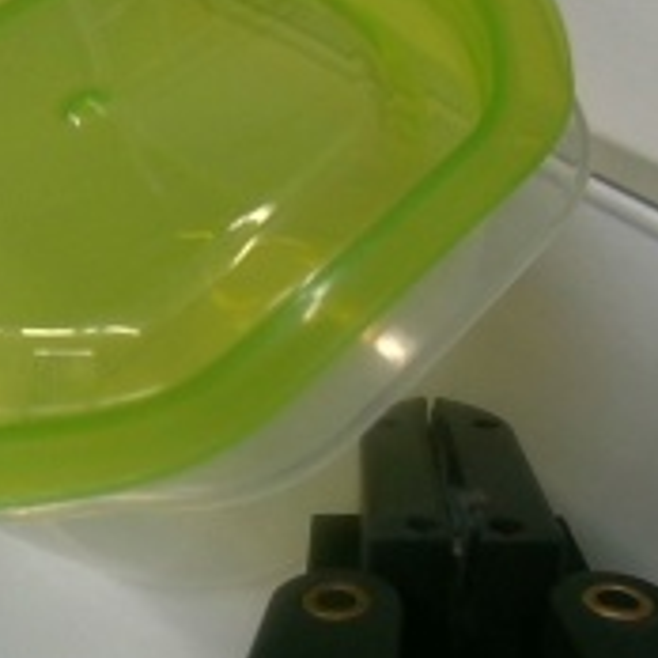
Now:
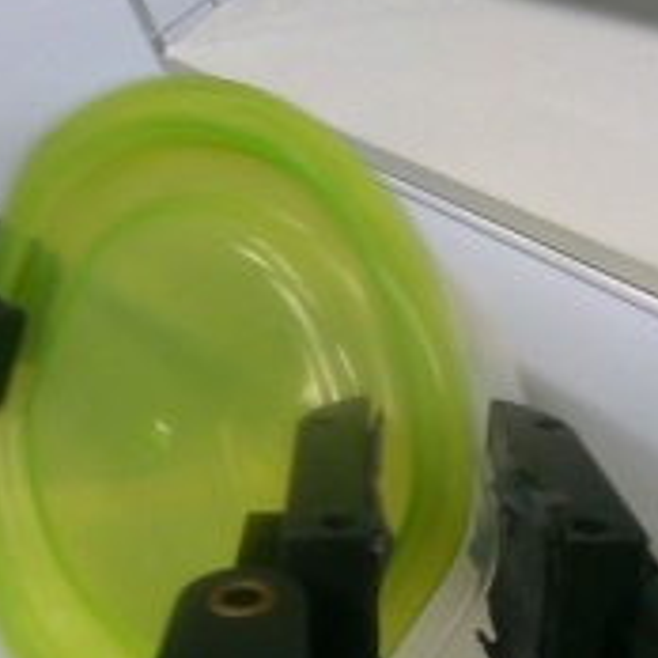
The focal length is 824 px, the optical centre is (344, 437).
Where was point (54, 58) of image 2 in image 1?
out of view
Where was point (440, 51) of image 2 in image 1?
out of view
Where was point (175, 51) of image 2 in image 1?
out of view
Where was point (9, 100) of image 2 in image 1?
out of view
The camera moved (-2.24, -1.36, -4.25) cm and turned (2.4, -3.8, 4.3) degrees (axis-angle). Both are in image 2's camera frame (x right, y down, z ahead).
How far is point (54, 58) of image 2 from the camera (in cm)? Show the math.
Match in image 1: out of view, so can't triangulate
Depth ~ 34.3 cm
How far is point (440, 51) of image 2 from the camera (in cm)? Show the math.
Match in image 1: out of view, so can't triangulate
Depth ~ 25.3 cm
